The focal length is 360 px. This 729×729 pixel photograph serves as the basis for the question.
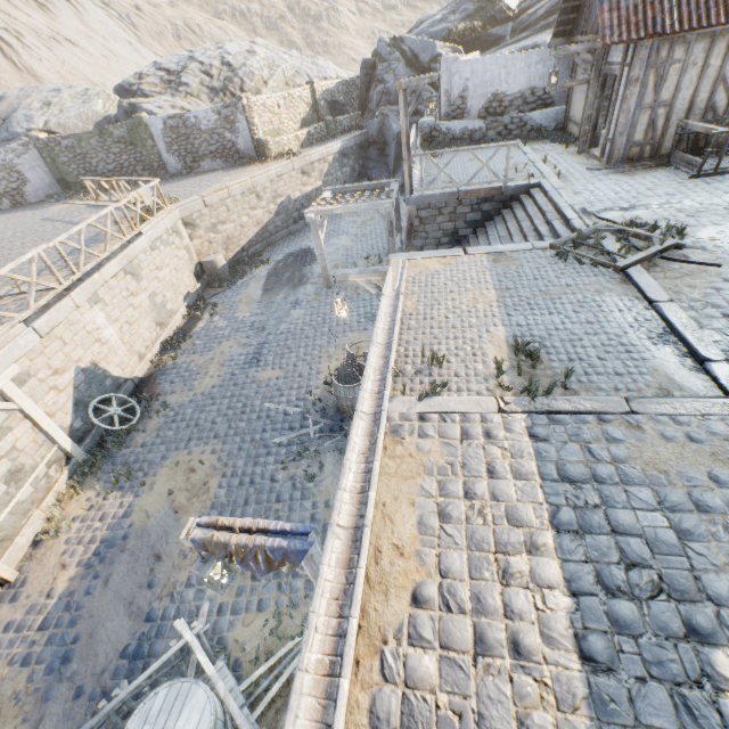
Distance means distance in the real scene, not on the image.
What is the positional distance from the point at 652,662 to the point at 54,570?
966 centimetres

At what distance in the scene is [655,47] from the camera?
360 inches

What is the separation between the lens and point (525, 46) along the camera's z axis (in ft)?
67.3

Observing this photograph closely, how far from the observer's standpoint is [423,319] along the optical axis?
20.6 feet

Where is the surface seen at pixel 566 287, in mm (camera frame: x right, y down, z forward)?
(3538, -1346, 6379)

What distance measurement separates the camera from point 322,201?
1389 cm

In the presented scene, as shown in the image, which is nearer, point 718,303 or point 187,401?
point 718,303

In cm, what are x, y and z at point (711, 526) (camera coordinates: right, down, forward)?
(298, 139, 313)

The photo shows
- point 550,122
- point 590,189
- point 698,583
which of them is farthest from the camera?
point 550,122

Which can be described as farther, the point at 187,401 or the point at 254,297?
the point at 254,297

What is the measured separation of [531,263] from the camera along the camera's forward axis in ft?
23.7

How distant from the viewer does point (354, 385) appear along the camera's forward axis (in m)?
8.45

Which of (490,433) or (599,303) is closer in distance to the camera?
(490,433)

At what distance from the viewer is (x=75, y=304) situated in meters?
9.70

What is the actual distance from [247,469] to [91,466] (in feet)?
14.1

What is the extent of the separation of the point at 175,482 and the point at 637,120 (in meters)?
15.4

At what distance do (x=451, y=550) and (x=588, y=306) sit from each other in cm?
461

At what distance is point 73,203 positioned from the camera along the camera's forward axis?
2005 centimetres

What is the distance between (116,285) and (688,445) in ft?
45.7

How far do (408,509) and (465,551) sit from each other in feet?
2.11

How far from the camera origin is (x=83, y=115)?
22.9m

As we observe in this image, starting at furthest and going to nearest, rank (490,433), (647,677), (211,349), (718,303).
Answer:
(211,349), (718,303), (490,433), (647,677)

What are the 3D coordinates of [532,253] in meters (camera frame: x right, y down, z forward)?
(3.48, -2.30, 7.56)
